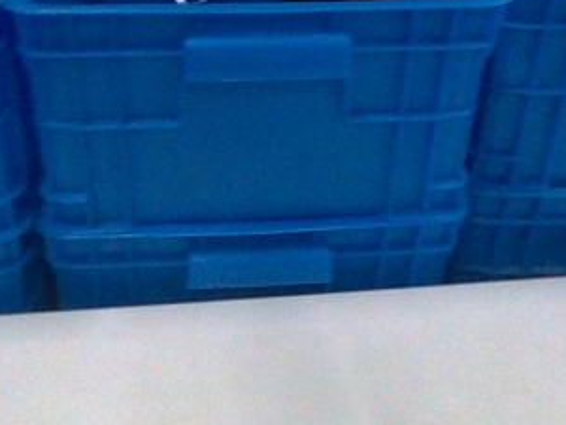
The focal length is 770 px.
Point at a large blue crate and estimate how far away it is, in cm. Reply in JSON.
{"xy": [246, 104], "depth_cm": 48.9}
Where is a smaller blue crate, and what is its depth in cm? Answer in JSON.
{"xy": [521, 233], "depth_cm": 60.5}
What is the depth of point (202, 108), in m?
0.49
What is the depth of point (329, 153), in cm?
51.6
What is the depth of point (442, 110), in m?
0.51
